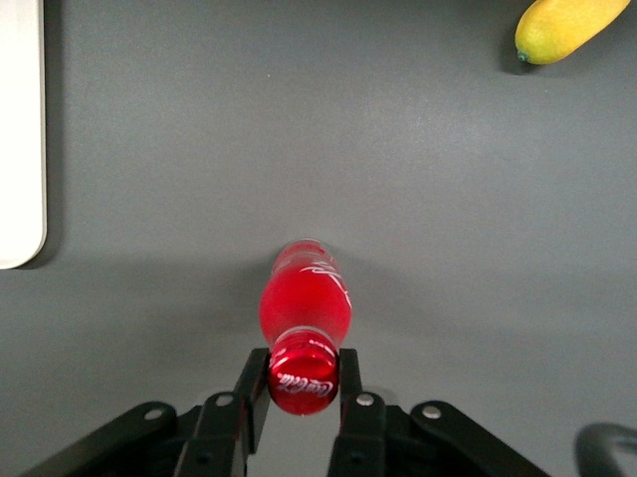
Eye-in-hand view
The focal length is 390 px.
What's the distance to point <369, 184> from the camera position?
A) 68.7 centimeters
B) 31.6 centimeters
B
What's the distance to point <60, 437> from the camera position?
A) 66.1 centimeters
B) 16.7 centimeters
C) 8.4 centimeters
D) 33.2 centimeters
D
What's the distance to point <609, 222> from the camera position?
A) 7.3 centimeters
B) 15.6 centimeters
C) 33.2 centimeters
C
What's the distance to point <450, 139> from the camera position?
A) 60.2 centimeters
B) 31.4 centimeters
B
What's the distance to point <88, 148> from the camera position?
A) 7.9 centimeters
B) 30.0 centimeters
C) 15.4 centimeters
B
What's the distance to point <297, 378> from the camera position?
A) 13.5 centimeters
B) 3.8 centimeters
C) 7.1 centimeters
A
